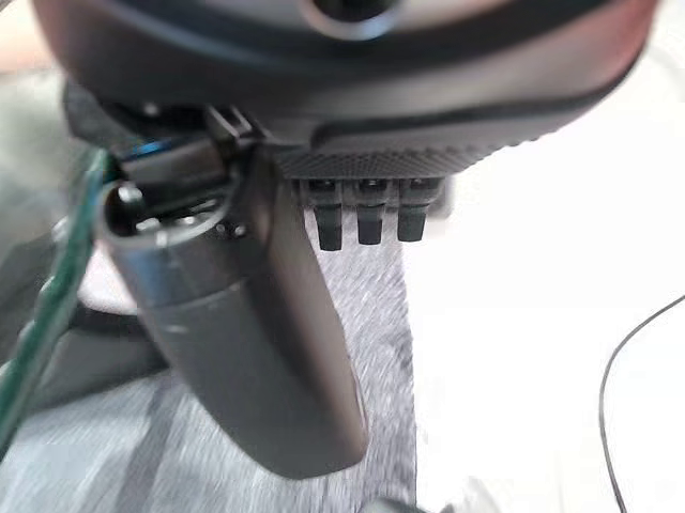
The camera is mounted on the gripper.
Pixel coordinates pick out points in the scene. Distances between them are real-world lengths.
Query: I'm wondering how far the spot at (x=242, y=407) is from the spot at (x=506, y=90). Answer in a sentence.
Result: It's about 7.4 centimeters.
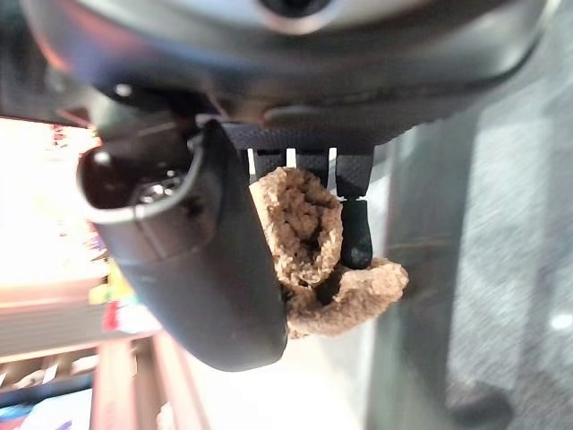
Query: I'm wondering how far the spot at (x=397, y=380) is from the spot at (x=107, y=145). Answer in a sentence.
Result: It's about 19.5 centimeters.
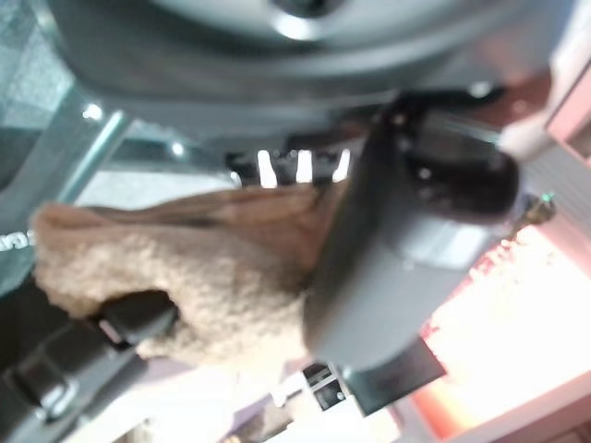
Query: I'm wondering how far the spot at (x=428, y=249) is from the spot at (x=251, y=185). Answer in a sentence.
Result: It's about 8.7 centimeters.
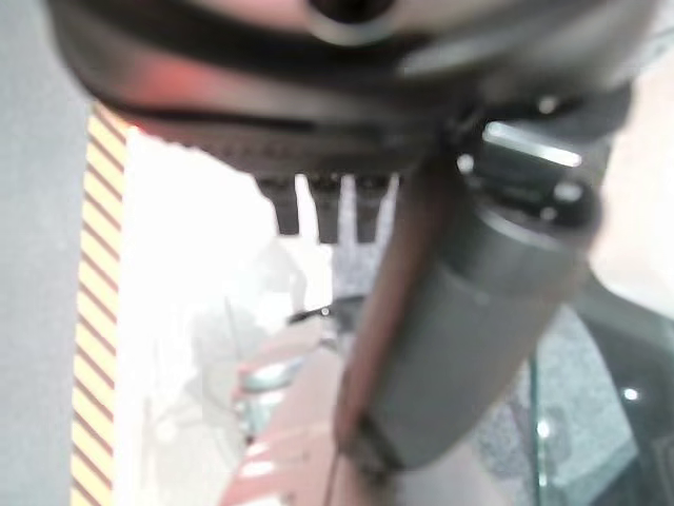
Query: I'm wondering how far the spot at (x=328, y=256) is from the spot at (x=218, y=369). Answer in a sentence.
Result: It's about 29.2 centimeters.
